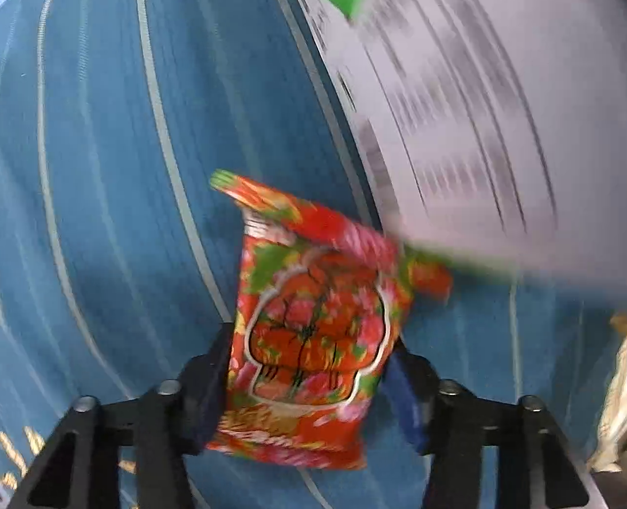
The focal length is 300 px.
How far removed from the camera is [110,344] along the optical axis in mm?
107

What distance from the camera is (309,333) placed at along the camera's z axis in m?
0.092

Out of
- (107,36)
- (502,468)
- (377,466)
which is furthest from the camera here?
(377,466)

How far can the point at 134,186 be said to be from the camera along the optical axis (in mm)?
102

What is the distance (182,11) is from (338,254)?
129 mm

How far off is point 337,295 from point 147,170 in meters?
0.086

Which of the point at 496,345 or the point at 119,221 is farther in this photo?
the point at 496,345

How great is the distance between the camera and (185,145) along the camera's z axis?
0.340ft

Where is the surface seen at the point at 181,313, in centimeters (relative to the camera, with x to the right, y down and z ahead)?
(-5.3, 2.4, 11.2)

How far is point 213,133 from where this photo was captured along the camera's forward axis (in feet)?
0.344

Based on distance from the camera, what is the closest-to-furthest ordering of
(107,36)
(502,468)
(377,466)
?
(502,468) < (107,36) < (377,466)

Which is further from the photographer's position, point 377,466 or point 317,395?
point 377,466

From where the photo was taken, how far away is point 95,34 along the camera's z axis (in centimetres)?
8.5

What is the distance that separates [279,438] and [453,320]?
9.5 centimetres

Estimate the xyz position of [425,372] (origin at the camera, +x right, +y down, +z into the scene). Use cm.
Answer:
(3.6, 3.7, 8.6)

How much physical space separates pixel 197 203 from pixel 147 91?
0.054 metres

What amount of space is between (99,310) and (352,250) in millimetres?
107

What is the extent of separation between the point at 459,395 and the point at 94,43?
0.669 ft

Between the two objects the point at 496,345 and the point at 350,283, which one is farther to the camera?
the point at 496,345

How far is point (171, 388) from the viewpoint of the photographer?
2.89 inches

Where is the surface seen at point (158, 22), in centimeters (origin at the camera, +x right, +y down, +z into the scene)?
(-7.0, -10.5, 9.2)

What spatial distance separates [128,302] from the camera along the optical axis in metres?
0.107

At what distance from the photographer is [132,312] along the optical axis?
0.352 feet
